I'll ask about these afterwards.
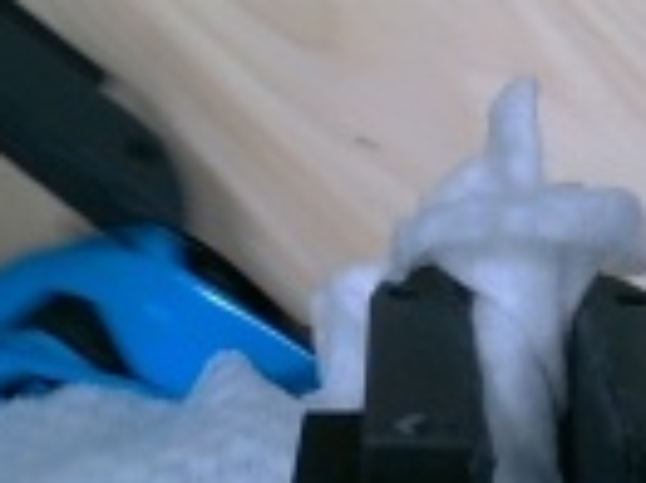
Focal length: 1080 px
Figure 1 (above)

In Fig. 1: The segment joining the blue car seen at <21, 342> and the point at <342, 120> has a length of 6.0 cm.
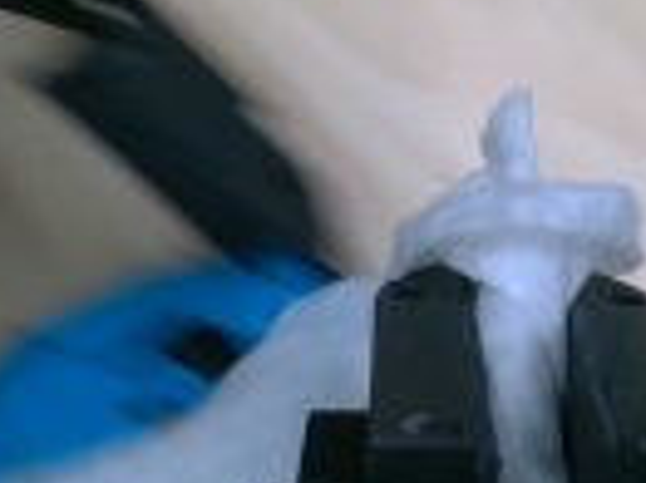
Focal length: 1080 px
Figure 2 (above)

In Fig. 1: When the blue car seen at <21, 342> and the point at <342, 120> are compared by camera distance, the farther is the point at <342, 120>.
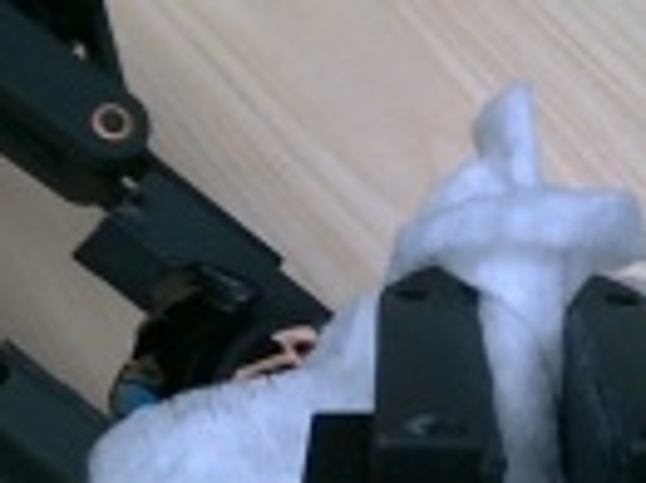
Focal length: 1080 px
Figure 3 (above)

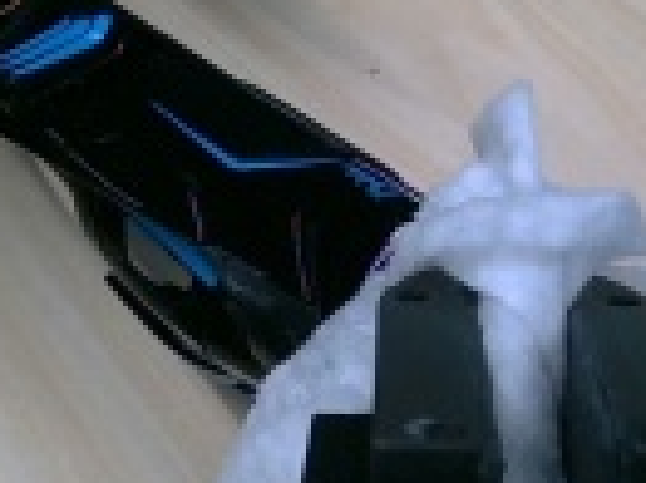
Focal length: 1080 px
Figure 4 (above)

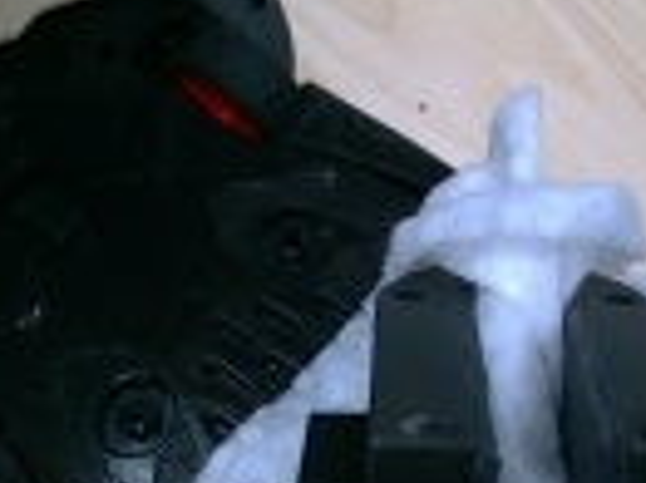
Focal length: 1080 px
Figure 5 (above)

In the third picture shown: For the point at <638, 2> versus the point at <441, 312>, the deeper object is the point at <638, 2>.
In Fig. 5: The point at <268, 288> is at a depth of 12.5 cm.
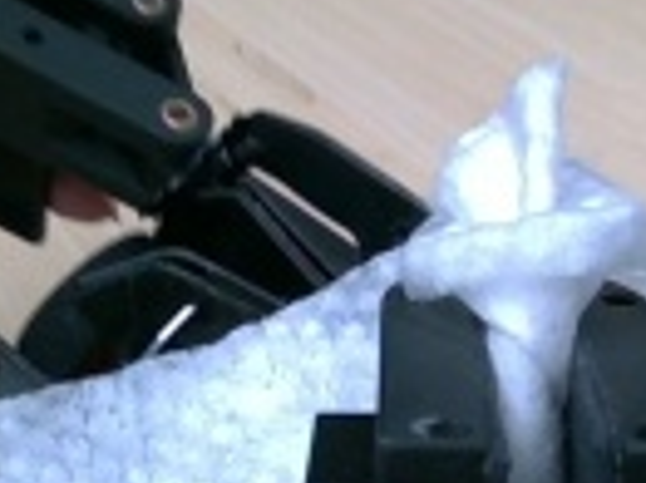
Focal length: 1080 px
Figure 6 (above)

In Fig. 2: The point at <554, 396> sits 9.2 cm from the camera.
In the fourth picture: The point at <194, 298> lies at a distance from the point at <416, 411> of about 9.4 cm.
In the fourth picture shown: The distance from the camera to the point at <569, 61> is 23.7 cm.
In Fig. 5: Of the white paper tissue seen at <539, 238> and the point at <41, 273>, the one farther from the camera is the point at <41, 273>.
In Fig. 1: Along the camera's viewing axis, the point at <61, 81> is 13.5 cm out.
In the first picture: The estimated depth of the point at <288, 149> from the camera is 16.4 cm.
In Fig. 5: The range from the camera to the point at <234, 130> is 13.8 cm.
